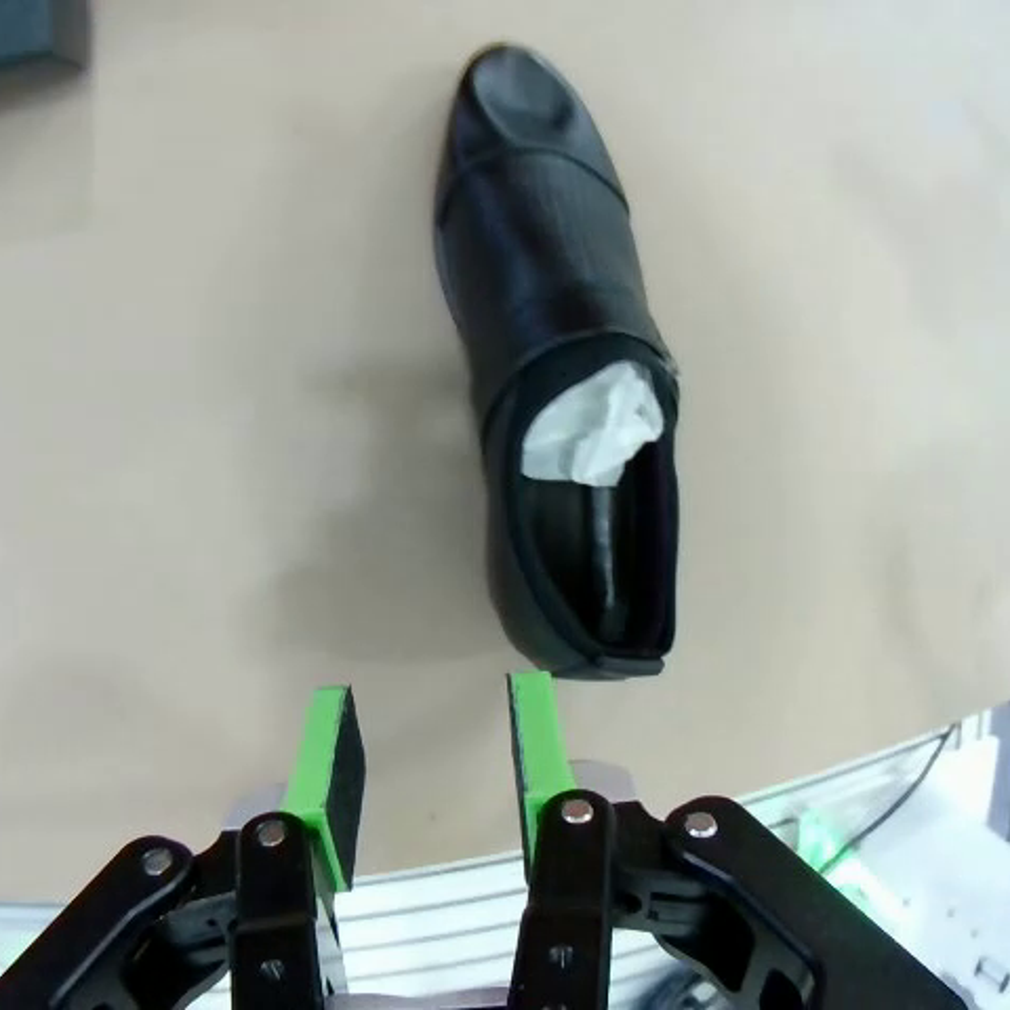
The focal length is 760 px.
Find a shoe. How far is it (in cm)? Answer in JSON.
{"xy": [537, 257], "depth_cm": 27.0}
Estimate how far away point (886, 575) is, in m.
0.377
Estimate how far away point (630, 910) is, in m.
0.098
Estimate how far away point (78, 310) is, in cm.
31.0
